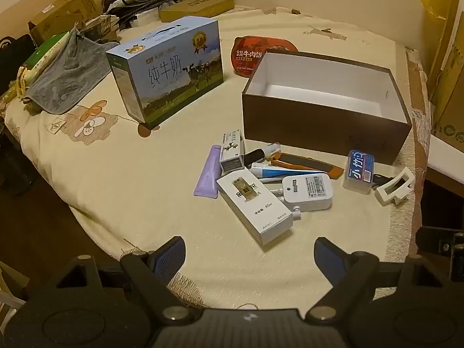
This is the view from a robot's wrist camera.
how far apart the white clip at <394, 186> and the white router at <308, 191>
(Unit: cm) approx. 19.5 centimetres
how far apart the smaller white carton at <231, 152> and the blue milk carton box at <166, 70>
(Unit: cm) approx. 28.1 centimetres
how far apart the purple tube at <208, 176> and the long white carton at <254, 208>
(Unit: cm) approx. 13.8 centimetres
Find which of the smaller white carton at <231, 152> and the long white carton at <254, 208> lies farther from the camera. the smaller white carton
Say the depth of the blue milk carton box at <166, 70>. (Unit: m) approx. 0.539 metres
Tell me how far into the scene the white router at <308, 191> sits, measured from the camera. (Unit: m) approx. 0.431 metres
